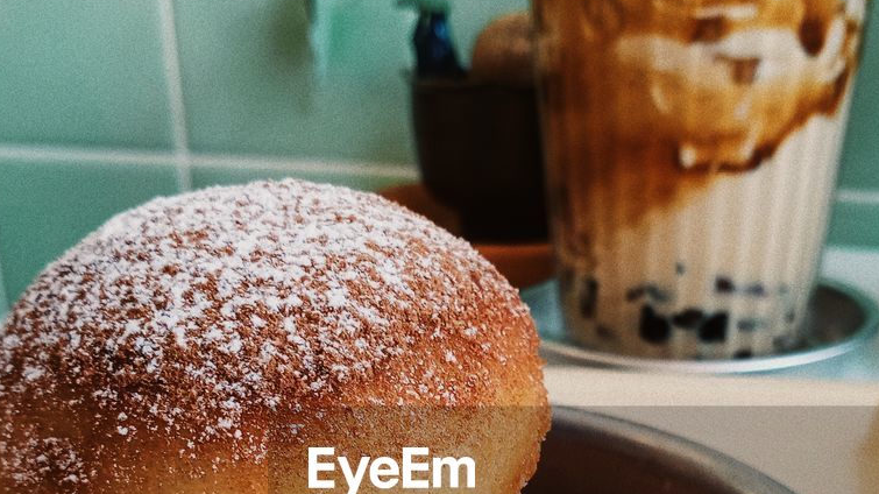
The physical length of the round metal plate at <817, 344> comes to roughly 9.2 centimetres.
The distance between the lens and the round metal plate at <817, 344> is 43.8 centimetres.
